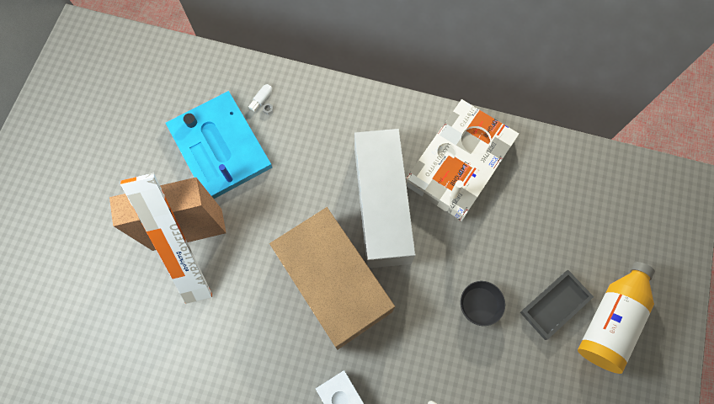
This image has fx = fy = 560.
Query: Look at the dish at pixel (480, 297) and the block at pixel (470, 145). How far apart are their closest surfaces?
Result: 0.099 m
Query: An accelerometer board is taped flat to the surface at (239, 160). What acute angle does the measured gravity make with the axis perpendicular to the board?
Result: 0 degrees
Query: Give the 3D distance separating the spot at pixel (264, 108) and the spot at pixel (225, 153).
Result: 0.102 m
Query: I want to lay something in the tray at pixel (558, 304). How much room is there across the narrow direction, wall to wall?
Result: 0.043 m
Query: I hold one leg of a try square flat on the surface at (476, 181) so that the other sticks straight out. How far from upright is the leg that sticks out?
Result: 0 degrees
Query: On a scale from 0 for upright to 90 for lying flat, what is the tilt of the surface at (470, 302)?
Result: 90 degrees
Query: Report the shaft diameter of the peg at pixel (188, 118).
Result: 0.019 m
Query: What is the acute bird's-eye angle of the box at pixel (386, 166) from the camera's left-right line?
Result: 84 degrees
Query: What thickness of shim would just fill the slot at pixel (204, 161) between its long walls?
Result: 0.021 m
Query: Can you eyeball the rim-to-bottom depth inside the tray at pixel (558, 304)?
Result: 0.008 m
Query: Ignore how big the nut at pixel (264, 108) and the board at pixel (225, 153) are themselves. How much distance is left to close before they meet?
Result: 0.033 m
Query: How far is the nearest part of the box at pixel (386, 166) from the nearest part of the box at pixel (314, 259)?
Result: 0.006 m
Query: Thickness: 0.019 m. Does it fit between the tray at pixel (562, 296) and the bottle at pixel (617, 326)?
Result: no
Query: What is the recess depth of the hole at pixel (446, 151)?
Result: 0.008 m
